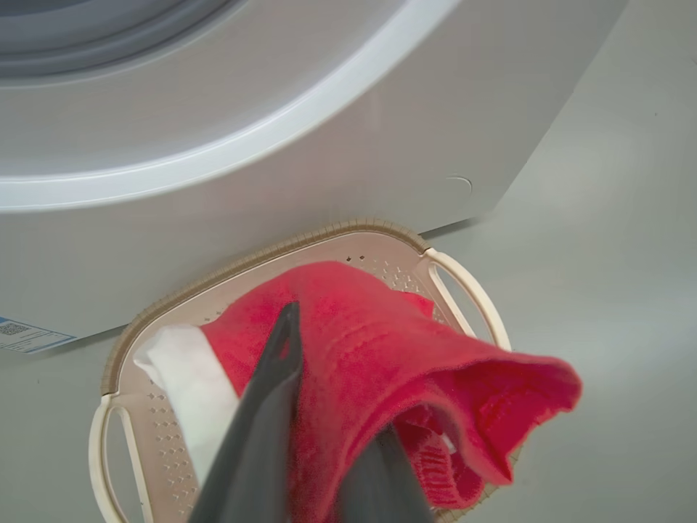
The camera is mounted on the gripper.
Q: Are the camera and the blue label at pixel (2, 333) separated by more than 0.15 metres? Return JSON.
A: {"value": true}
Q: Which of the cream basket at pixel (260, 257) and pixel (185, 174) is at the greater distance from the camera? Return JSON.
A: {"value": "cream basket at pixel (260, 257)"}
